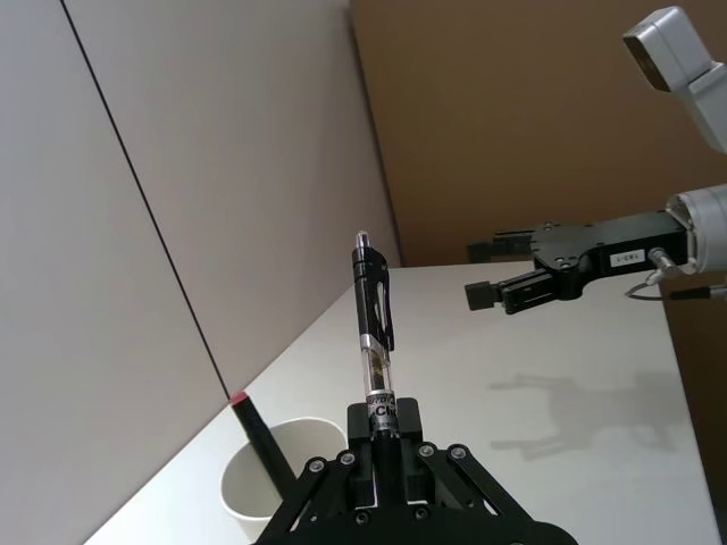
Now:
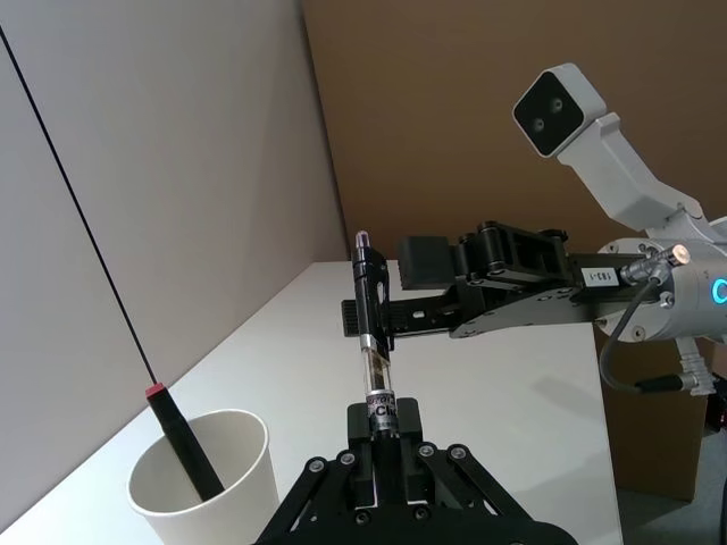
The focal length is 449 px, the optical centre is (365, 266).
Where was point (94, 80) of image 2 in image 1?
[167, 104]
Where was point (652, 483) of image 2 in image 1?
out of view
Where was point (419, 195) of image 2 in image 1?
[473, 200]
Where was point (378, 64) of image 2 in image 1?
[429, 71]
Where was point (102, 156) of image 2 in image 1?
[175, 175]
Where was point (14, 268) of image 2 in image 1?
[102, 283]
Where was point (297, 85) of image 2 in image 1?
[348, 97]
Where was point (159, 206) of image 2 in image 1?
[225, 220]
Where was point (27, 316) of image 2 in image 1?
[114, 327]
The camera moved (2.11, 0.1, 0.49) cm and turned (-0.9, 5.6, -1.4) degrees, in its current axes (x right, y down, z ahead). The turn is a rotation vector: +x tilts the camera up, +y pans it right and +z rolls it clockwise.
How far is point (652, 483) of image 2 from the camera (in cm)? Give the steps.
In image 1: out of view, so can't triangulate
Depth by eye ≈ 97.8 cm
